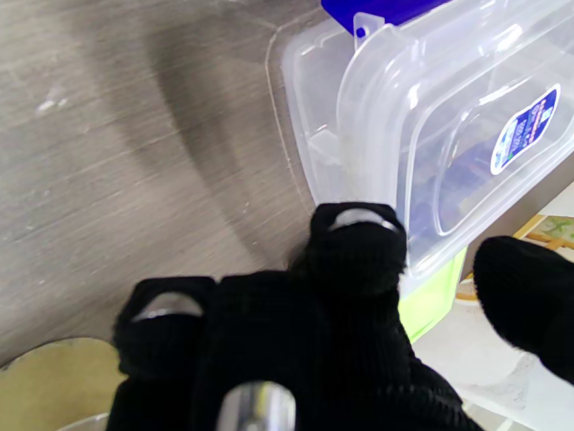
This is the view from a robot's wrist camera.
Which would the camera see as farther away: the surface at (553, 339) or the surface at (32, 40)?
the surface at (32, 40)
Which is at less depth: the surface at (266, 324) or the surface at (306, 215)?
the surface at (266, 324)
Say the depth of the surface at (41, 183). Measure in cm.
13.4 centimetres
What is the distance between the surface at (32, 40) and the surface at (41, 183), measured point to point? Measure in cm.
4.7 centimetres
If I'm looking through this camera, how far away is the surface at (149, 42)? Measure in cm.
12.8 centimetres
What depth would a depth sensor at the camera report for the surface at (59, 176)? Measure in cm.
13.6 centimetres
